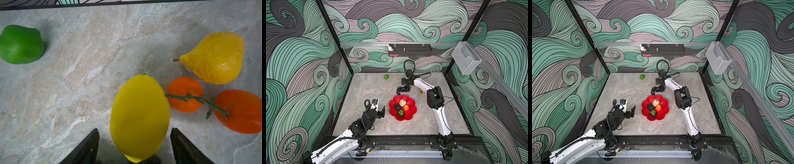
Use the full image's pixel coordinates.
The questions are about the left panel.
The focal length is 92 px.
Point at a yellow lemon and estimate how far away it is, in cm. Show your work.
Pixel: (139, 113)
Edge pixels: (111, 110), (168, 126)
Size in the image = sqrt((168 - 111)**2 + (126 - 110)**2) = 59 px
Actual size ~ 6.0 cm
Depth = focal length * actual size / size in the image = 92 * 6.0 / 59 = 9.4 cm
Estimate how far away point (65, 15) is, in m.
0.197
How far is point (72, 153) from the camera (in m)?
0.064
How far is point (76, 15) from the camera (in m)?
0.193
